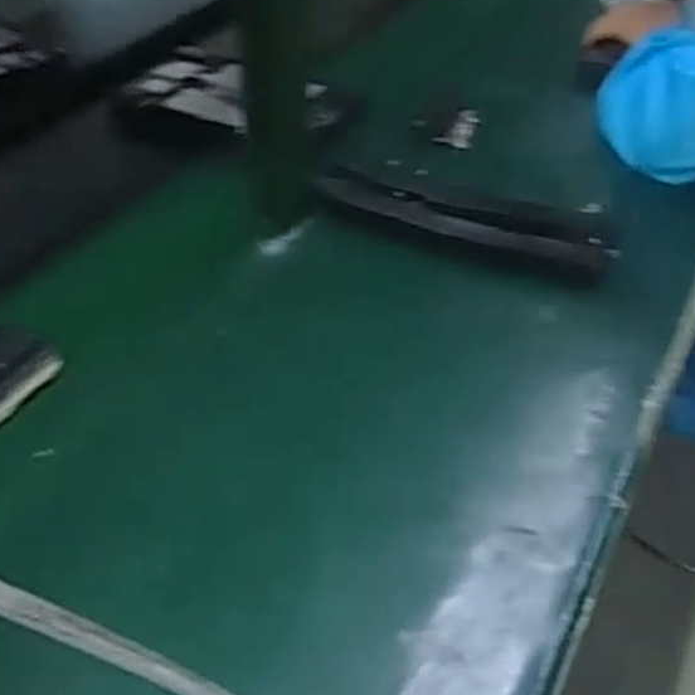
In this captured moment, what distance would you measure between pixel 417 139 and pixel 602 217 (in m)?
0.224

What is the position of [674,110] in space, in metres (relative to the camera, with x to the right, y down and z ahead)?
(0.310, -0.225, 0.794)

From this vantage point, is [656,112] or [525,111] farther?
[525,111]

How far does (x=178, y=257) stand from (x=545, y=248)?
0.314m

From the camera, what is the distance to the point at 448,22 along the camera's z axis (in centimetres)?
123.4

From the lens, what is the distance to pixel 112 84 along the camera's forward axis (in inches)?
38.38

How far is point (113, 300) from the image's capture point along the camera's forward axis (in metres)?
0.686

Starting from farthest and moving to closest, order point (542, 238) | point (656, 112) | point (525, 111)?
1. point (525, 111)
2. point (656, 112)
3. point (542, 238)

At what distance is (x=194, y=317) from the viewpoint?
27.59 inches

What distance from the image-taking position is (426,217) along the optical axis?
0.754m

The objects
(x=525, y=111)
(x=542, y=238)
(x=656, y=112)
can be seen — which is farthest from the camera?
(x=525, y=111)

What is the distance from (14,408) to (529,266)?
0.421 m

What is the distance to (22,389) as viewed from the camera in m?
0.611

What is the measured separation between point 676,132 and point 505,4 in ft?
2.043

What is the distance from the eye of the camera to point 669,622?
4.125ft

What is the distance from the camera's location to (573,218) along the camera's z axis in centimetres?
76.1

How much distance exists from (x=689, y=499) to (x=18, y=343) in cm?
109.0

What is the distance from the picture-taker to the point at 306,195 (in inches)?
30.16

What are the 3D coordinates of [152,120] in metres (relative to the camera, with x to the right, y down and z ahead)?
(-0.208, -0.245, 0.920)

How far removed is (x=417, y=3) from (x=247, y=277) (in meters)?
0.773

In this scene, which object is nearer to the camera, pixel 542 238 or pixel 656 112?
pixel 542 238

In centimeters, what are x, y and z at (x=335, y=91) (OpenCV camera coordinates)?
(-1.3, -29.1, 96.2)
